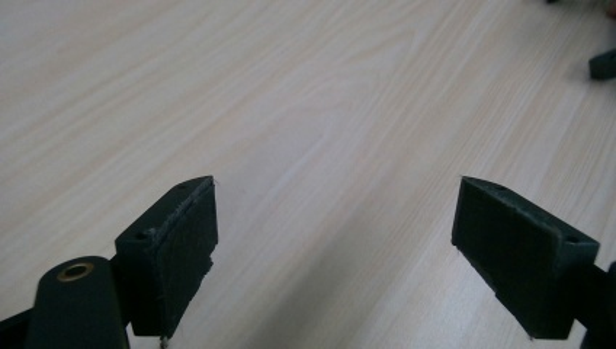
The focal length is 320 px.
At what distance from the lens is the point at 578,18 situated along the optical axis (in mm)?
273

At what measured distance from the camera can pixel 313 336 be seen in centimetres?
15.1

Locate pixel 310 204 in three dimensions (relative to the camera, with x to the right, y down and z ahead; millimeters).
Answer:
(1, 17, 181)

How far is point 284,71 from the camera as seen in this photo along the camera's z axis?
0.226m

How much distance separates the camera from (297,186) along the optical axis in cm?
18.6

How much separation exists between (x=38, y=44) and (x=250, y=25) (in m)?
0.156

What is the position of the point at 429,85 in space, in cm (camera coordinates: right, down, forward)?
(8.8, -6.5, 22.7)

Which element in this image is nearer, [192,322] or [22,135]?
[192,322]

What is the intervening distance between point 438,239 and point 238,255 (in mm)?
109

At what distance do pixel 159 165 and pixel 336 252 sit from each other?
116 millimetres

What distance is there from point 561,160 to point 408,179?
105 mm

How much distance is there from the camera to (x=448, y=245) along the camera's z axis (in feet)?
0.571

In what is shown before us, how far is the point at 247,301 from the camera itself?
15.6cm

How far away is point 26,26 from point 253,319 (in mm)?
276

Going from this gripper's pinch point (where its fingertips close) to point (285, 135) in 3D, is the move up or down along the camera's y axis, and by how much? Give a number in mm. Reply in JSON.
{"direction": "up", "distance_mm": 32}

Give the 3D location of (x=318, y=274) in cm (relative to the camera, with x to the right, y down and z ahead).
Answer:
(0.6, 5.2, 16.4)

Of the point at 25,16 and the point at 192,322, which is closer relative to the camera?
the point at 192,322

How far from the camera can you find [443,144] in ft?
0.670

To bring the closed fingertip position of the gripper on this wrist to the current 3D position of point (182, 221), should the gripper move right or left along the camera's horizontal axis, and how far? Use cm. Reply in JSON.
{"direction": "left", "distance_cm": 4.0}

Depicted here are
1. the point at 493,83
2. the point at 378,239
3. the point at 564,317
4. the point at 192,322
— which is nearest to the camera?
the point at 564,317

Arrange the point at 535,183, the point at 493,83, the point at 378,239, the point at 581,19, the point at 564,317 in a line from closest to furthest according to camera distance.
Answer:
the point at 564,317 → the point at 378,239 → the point at 535,183 → the point at 493,83 → the point at 581,19

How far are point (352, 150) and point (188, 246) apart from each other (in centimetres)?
13.7

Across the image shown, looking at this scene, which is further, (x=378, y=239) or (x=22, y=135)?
(x=22, y=135)

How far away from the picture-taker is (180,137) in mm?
197

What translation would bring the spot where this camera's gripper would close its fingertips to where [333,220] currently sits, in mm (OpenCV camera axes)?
(5, 18, 64)

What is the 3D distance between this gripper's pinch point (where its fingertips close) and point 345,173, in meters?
0.079

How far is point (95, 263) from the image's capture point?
64 mm
